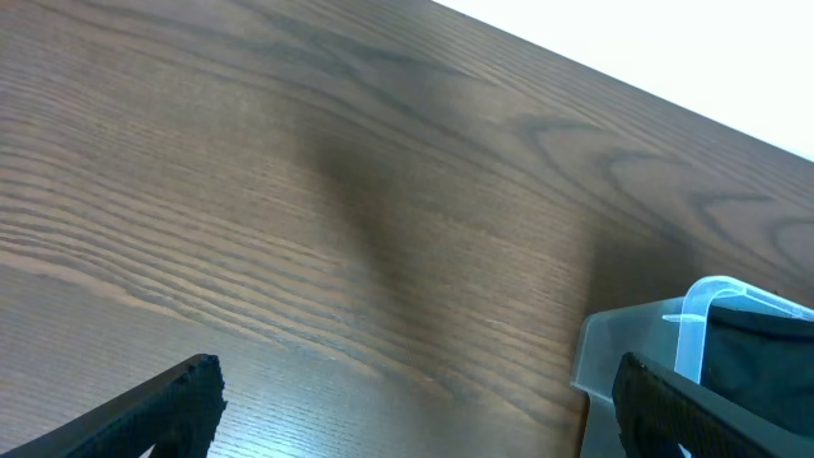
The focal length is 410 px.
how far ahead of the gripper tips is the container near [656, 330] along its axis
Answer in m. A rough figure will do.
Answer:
0.14 meters.
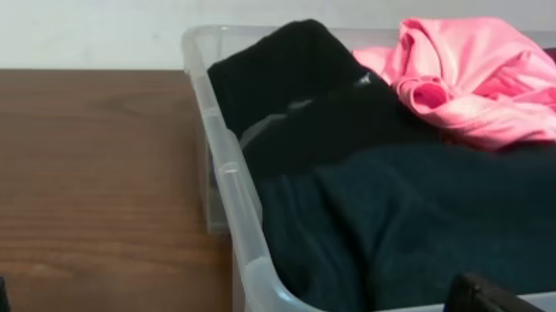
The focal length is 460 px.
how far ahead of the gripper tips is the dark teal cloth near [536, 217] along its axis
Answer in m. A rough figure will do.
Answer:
0.09 meters.
